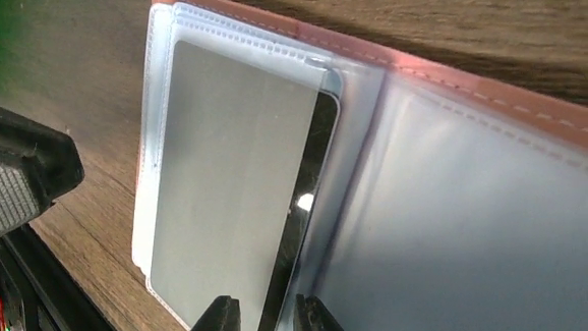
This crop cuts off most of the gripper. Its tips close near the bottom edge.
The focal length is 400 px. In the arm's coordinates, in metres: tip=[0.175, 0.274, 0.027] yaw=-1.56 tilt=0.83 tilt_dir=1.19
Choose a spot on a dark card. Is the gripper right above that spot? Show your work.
Dark card: pixel (305, 208)
Going straight down, the gripper lands at: (275, 316)
Gap right in the image ≈ 0.009 m
Gap up in the image ≈ 0.029 m
Image right, in the arm's axes = (cos(yaw), sin(yaw)) = (cos(-1.56), sin(-1.56)) = (0.011, -1.000)
Image up, in the arm's axes = (-sin(yaw), cos(yaw)) = (1.000, 0.011)
Move = gap right × image right + gap up × image up = 0.009 × (0.011, -1.000) + 0.029 × (1.000, 0.011) = (0.029, -0.009) m
Goal = tip + move = (0.175, 0.274) + (0.029, -0.009) = (0.204, 0.265) m
Distance to move = √(0.029² + (-0.009)²) = 0.030 m
Lined up (within 0.02 m)? 0.030 ≥ 0.02, so no
